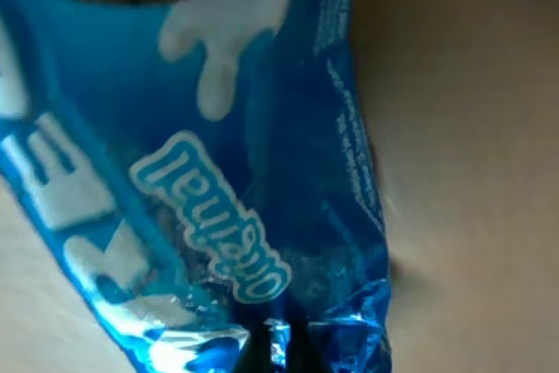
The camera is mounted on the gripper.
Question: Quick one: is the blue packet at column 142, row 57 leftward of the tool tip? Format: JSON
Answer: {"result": true}

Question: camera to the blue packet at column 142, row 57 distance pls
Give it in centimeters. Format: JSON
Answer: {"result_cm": 7.9}

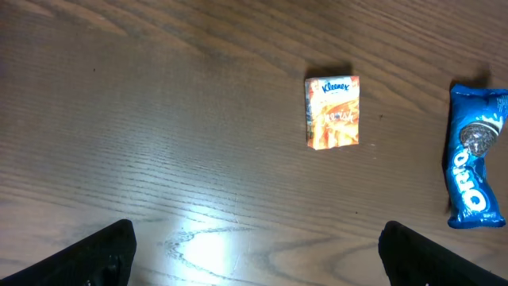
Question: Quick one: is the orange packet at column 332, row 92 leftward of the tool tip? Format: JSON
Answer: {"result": false}

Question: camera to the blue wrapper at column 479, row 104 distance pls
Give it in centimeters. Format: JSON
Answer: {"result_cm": 30.8}

